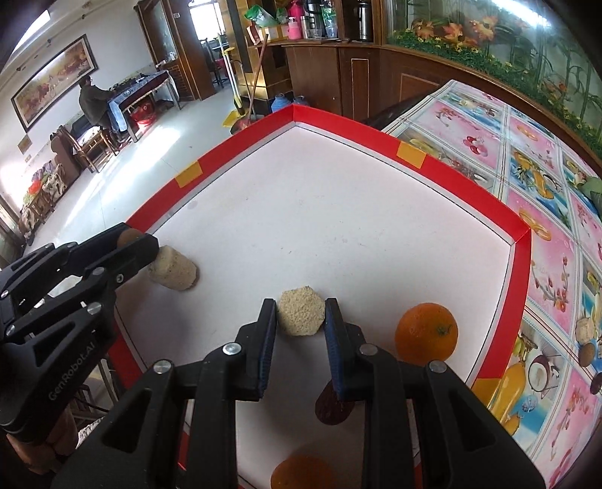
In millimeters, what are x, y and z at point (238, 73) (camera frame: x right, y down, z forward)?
(-538, -1569, 1598)

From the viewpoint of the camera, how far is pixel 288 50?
109.9 centimetres

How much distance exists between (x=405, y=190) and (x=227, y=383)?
0.588 ft

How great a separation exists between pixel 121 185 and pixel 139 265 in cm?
241.4

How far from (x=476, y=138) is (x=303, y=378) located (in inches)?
13.98

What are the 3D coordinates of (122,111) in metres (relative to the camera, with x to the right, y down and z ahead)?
(-2.279, -1.767, 1.941)

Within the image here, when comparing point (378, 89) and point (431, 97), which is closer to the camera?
point (431, 97)

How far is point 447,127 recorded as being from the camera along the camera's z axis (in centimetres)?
23.6

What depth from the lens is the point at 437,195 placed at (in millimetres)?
166

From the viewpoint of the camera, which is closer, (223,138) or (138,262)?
(138,262)

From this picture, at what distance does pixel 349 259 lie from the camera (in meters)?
0.144

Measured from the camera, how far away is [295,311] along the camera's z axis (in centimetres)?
11.2

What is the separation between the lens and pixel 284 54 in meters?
1.434

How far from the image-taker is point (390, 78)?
3.186 feet

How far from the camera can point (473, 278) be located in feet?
0.418

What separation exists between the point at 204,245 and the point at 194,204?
0.047 meters

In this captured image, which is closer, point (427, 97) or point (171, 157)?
point (427, 97)

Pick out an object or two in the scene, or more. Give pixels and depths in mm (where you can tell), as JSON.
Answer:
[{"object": "beige cylinder chunk", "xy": [173, 269], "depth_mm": 125}, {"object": "floral cloth", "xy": [546, 195]}, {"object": "orange", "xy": [427, 331], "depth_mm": 90}, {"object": "dark brown disc", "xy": [333, 408], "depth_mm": 90}]
